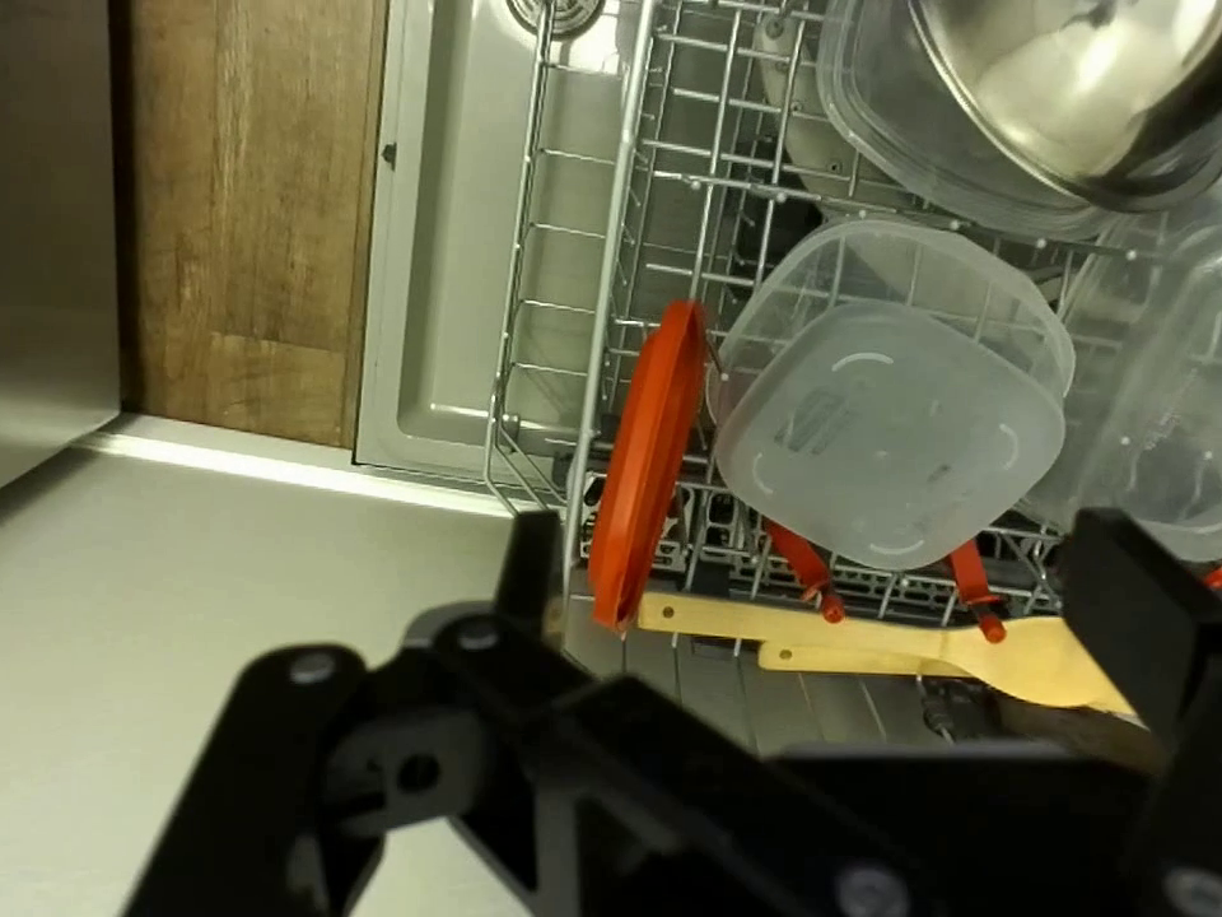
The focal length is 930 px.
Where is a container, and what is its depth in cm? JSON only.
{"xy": [887, 396], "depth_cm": 42.6}
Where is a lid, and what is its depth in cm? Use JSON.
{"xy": [667, 383], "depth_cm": 40.8}
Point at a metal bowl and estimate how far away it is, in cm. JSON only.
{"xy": [1108, 87], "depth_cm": 38.3}
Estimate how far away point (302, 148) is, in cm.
96.4
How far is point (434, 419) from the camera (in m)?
0.896
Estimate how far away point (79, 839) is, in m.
0.537
